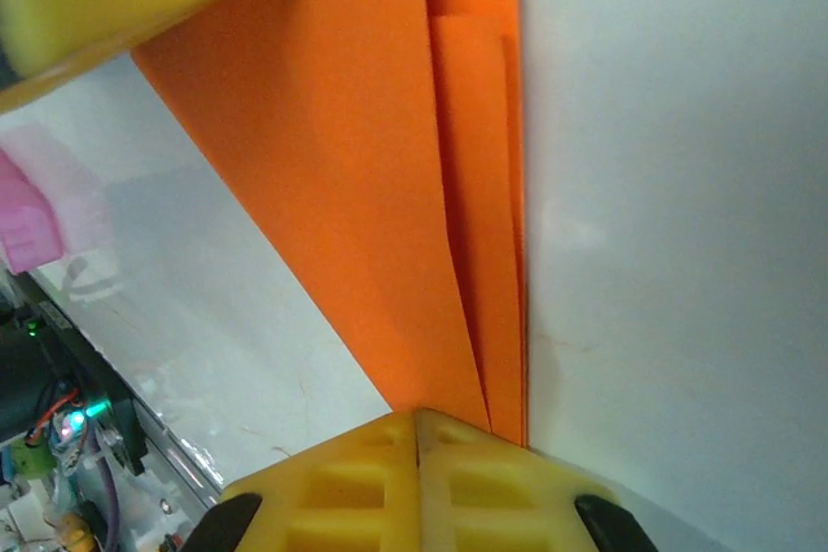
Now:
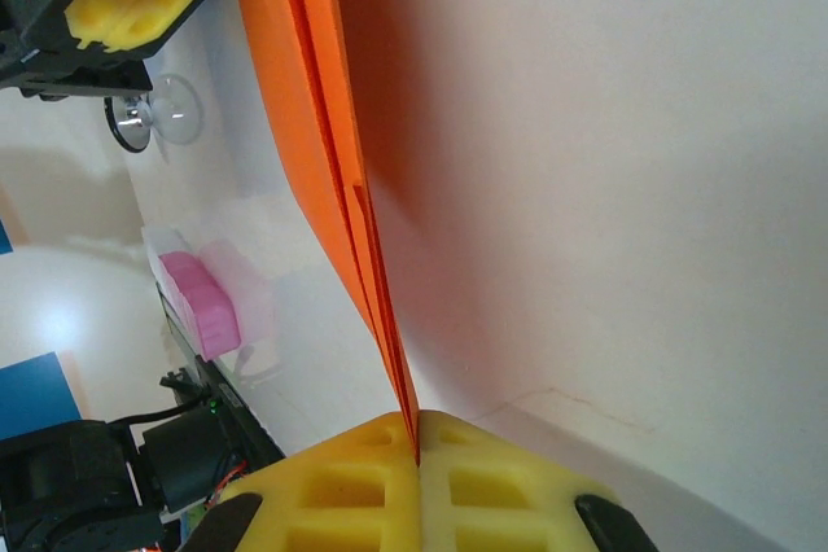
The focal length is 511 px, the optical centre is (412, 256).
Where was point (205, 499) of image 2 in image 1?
[26, 434]
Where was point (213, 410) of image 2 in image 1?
[32, 332]
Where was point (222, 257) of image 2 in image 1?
[32, 144]
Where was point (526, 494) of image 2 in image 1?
on the gripper
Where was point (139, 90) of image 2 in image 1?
out of view
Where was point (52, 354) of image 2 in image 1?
out of view
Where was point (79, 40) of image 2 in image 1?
out of view
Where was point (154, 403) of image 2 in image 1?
out of view
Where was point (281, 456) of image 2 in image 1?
[121, 381]
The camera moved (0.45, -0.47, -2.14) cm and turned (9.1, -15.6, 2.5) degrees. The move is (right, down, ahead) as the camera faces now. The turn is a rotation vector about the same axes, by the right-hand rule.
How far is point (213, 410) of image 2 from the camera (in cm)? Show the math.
Same point in image 1: (32, 332)
Lens distortion: small
Without the rotation = (32, 332) rotated by (-9.1, 15.6, -2.5) degrees = (211, 413)
Shift in y = 413 - 410 = 3 px, too small to triangulate
Depth: about 38.5 cm
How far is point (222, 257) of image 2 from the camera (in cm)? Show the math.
Same point in image 1: (32, 144)
Lens distortion: small
Without the rotation = (32, 144) rotated by (-9.1, 15.6, -2.5) degrees = (218, 248)
Shift in y = 248 - 257 = -9 px, too small to triangulate
Depth: about 28.6 cm
